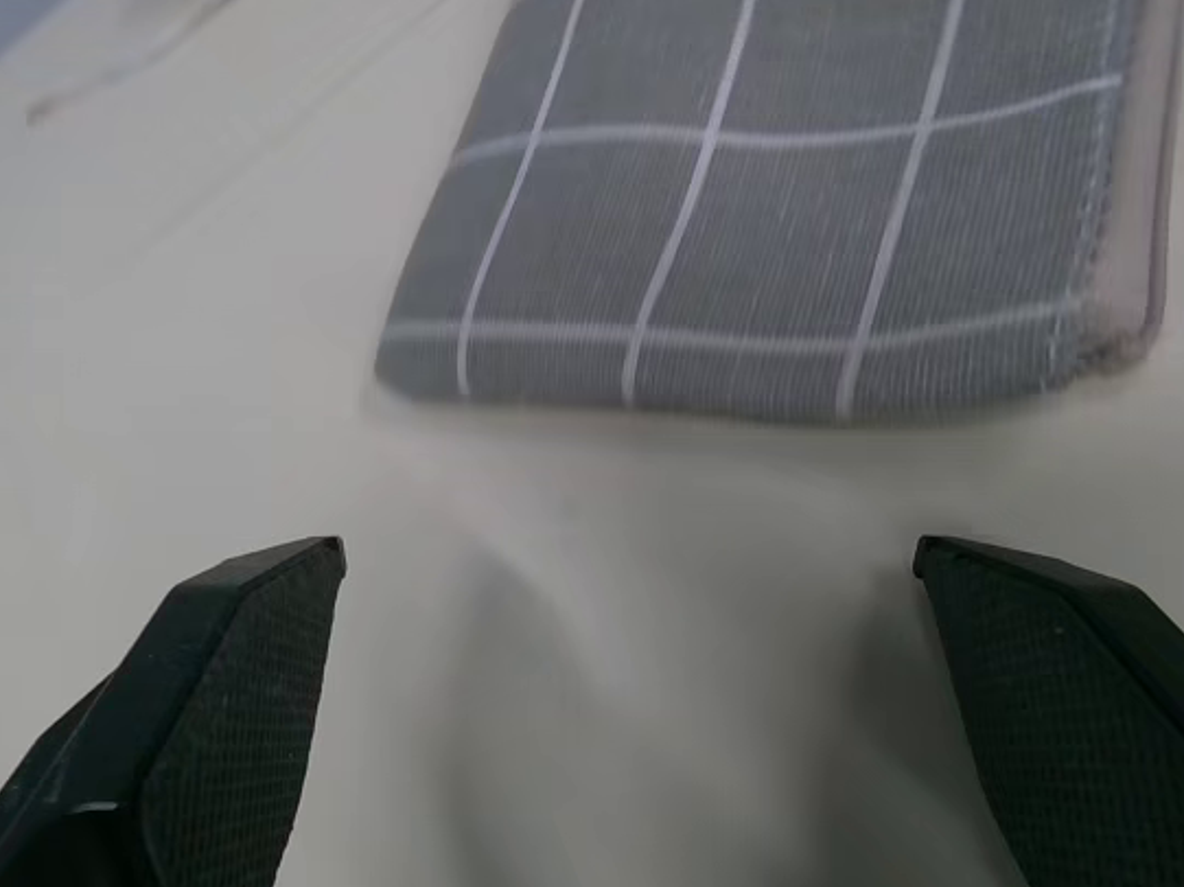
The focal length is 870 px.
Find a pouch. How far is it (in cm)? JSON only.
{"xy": [793, 191], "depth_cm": 12.9}
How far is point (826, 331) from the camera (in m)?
0.113
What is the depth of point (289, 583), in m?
0.086
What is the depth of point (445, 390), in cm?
15.6
